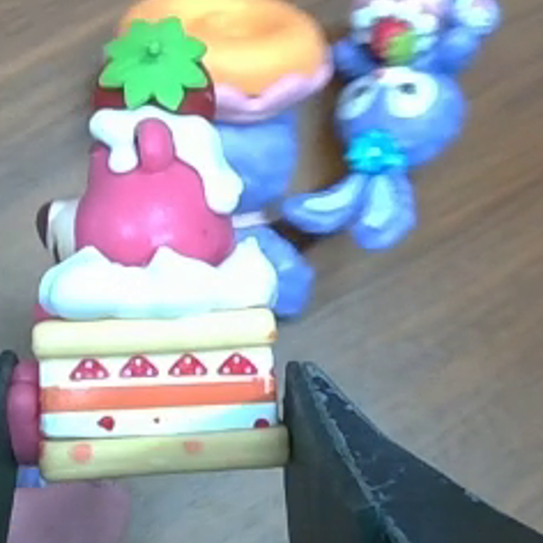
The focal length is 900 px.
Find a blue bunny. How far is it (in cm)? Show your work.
Pixel: (399, 116)
Edge pixels: (341, 231), (420, 72)
Apparent span = √((420 - 341)² + (231 - 72)²) = 178 px
Real span ≈ 5.1 cm
Depth = focal length · real span / apparent span = 900 · 5.1 / 178 = 25.8 cm
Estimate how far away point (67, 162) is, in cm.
25.9
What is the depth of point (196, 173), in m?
0.145
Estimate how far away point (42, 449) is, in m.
0.131
